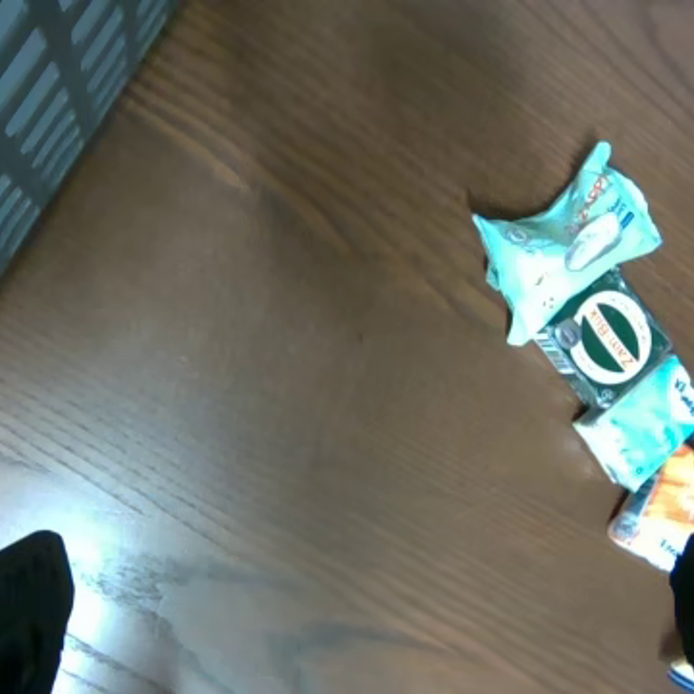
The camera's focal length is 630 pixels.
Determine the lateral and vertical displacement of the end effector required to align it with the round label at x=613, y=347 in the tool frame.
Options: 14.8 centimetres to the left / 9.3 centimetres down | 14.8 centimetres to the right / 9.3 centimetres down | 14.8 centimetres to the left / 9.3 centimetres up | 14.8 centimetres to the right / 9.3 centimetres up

14.8 centimetres to the right / 9.3 centimetres down

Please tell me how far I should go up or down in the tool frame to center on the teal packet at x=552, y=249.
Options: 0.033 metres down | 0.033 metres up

0.033 metres down

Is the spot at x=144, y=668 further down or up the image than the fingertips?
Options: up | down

down

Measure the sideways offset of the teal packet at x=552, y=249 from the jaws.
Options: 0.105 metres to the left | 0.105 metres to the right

0.105 metres to the right

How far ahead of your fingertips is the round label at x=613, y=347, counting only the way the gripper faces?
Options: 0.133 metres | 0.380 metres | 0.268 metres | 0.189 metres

0.268 metres

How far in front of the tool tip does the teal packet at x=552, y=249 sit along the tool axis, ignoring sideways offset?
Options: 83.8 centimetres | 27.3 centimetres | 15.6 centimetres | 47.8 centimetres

27.3 centimetres

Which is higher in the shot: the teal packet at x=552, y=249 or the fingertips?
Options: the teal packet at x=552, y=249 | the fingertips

the teal packet at x=552, y=249

